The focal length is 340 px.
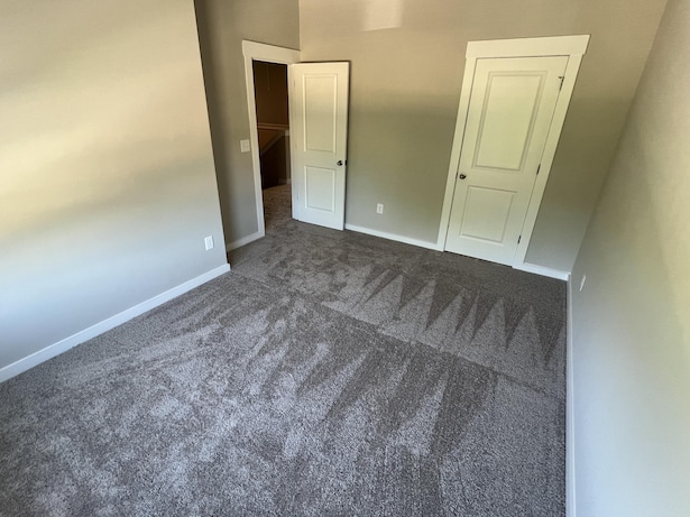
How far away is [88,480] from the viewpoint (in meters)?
1.45

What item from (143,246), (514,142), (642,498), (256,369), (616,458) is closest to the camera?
(642,498)

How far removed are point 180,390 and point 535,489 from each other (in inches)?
71.9

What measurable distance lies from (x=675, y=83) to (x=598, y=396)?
149cm

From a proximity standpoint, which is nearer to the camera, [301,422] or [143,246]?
[301,422]

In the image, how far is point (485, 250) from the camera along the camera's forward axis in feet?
11.8

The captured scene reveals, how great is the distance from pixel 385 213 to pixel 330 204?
726 millimetres

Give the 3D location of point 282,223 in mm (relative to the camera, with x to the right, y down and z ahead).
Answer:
(-842, -466, 4501)

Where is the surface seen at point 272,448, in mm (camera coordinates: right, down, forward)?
(-349, 903, 1610)

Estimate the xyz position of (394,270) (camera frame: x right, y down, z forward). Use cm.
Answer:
(49, 12, 335)

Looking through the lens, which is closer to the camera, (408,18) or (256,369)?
(256,369)

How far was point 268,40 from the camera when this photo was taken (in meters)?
3.48

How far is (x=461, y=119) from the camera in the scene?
3.24 m

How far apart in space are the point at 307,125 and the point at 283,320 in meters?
2.56

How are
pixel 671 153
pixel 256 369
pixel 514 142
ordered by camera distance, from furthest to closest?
1. pixel 514 142
2. pixel 256 369
3. pixel 671 153

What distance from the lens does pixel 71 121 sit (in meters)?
1.91

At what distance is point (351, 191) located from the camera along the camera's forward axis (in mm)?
4165

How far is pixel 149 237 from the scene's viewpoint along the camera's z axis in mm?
2494

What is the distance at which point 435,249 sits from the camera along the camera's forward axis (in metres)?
3.82

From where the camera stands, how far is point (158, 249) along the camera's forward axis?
8.47 ft

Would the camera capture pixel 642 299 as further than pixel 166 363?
No

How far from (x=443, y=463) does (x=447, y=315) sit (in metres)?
1.26

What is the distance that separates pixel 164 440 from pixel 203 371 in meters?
0.45
